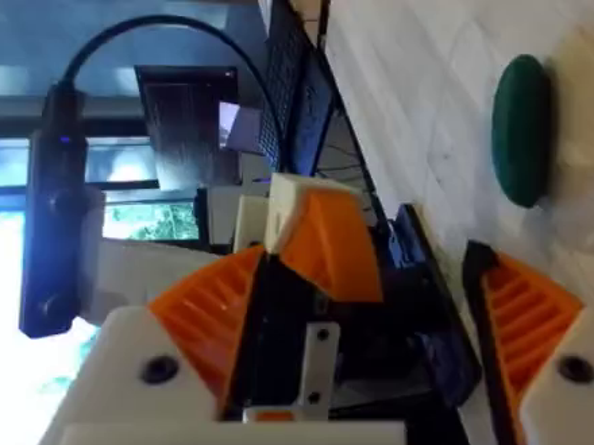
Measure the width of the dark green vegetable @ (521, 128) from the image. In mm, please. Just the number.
38

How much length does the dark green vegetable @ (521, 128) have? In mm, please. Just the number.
90

